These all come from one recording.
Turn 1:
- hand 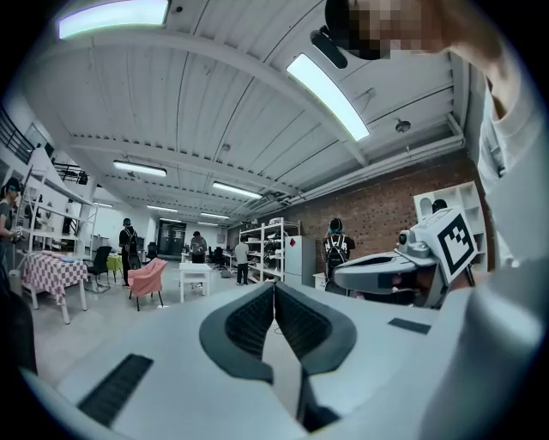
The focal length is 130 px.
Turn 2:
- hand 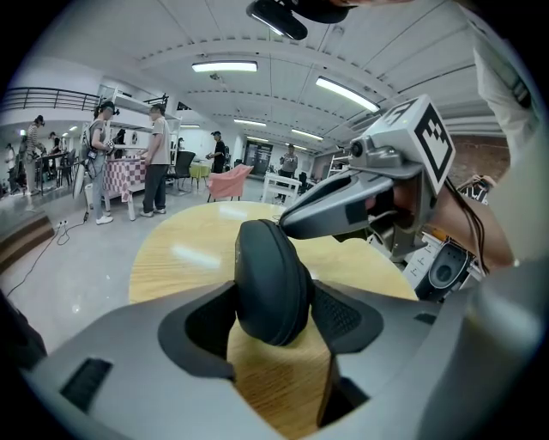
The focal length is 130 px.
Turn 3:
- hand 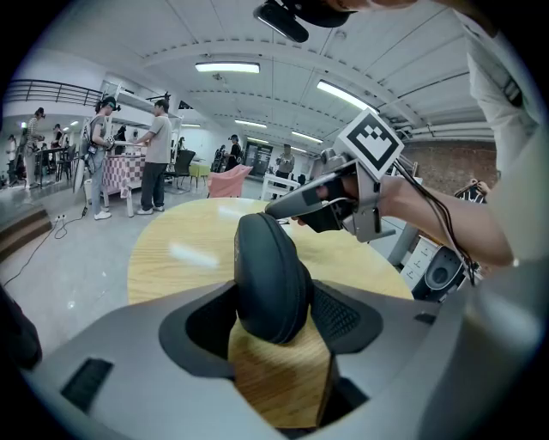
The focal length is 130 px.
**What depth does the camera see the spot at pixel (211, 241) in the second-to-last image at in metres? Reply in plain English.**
It's roughly 0.22 m from the lens.

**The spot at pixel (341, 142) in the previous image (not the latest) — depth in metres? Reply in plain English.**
Depth: 4.70 m.

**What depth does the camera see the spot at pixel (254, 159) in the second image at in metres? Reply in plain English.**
The depth is 5.43 m.

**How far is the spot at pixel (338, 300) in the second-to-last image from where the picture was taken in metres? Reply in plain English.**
It's about 0.06 m away.

